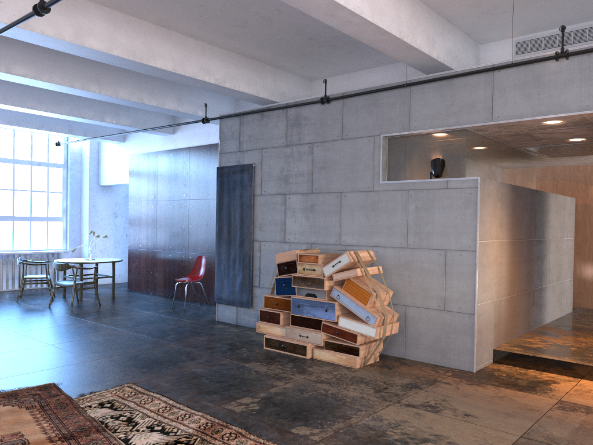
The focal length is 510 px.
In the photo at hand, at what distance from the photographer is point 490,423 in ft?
13.6

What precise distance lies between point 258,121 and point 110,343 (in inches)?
148

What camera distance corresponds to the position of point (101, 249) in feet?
42.7

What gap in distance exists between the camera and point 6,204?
1175cm

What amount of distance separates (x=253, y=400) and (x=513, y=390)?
2540 mm

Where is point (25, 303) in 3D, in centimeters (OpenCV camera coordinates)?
(-557, 133, 975)

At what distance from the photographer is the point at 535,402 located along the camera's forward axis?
184 inches

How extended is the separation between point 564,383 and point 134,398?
4241mm

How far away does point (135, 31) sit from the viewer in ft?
19.6

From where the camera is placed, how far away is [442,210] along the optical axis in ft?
19.3

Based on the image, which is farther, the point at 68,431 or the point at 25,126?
the point at 25,126

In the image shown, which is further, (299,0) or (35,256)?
(35,256)

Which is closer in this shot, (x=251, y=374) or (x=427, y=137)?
(x=251, y=374)

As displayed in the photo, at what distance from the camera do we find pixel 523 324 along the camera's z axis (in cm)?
692

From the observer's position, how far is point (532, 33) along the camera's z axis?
626 centimetres

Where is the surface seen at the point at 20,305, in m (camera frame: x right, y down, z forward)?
(-5.53, 1.34, 9.53)

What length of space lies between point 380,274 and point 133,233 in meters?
7.71

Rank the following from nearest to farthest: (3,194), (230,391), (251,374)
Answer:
(230,391) → (251,374) → (3,194)

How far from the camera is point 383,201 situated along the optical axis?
6.37 m

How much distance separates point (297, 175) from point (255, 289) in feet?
6.18

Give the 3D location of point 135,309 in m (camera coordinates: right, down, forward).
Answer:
(-3.31, 1.38, 9.32)

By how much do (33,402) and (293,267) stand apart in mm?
3122

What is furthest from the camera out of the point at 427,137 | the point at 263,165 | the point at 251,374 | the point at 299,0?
the point at 263,165
